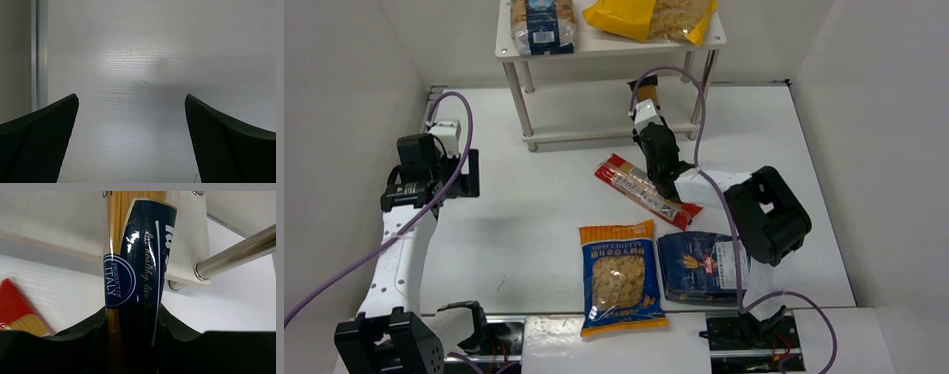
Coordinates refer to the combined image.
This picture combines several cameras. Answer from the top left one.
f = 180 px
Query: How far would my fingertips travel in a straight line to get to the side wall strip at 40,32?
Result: The gap is 10.3 inches.
